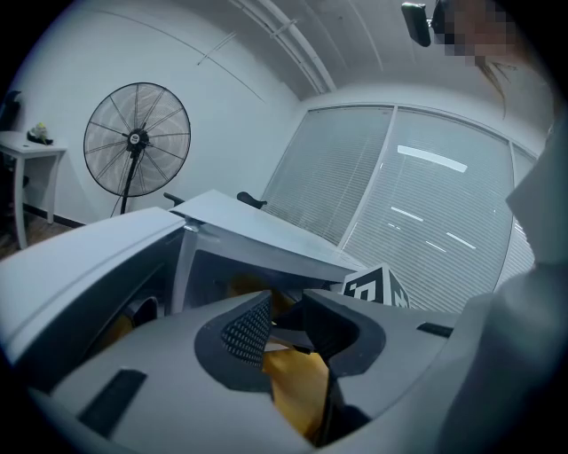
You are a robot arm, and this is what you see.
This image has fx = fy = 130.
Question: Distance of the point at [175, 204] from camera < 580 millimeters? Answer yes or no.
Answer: no

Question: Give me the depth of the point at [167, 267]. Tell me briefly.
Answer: 81 millimeters, roughly.

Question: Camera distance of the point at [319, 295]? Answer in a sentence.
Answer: It's about 81 millimeters away.

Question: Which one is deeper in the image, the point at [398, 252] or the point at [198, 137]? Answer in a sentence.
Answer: The point at [198, 137] is further away.

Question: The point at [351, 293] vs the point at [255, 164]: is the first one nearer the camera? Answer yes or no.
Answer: yes

